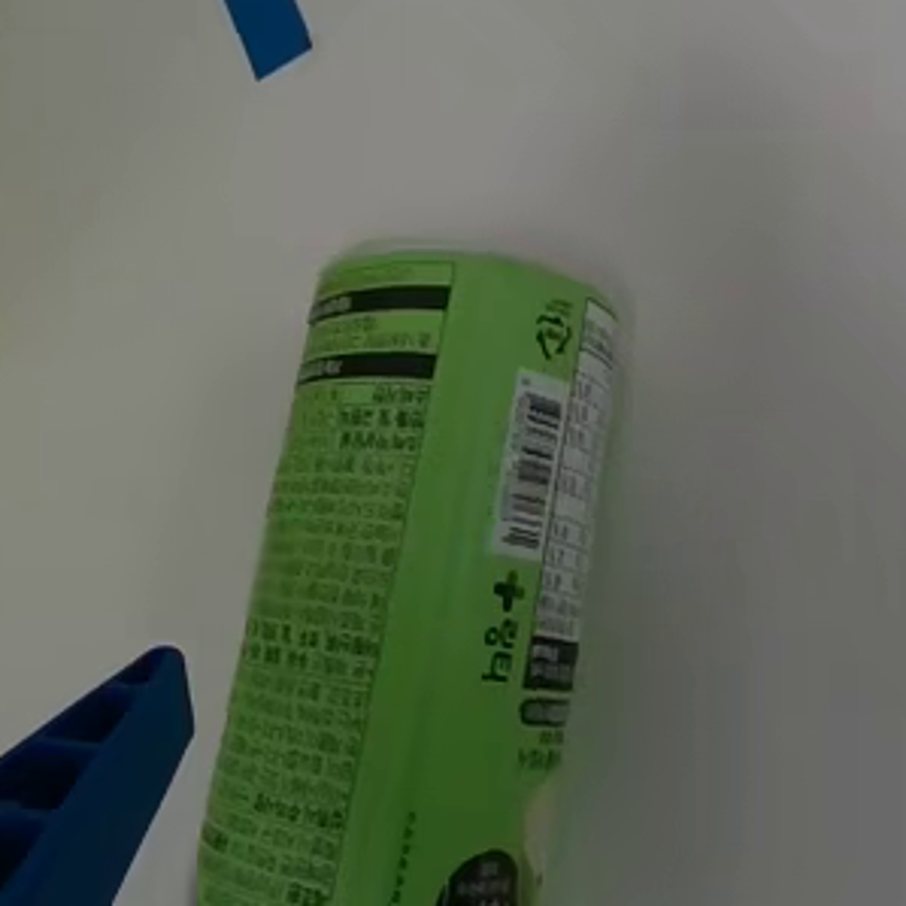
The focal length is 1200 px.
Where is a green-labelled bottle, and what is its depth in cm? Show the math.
Location: (407, 734)
Opposite edges: (218, 750), (549, 811)
Size in the image = sqrt((549 - 218)^2 + (811 - 750)^2) = 337 px
Real size ≈ 6.0 cm
Distance = focal length * real size / size in the image = 1200 * 6.0 / 337 = 21.4 cm
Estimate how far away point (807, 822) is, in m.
0.23
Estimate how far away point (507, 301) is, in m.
0.22
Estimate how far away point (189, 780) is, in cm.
27.0
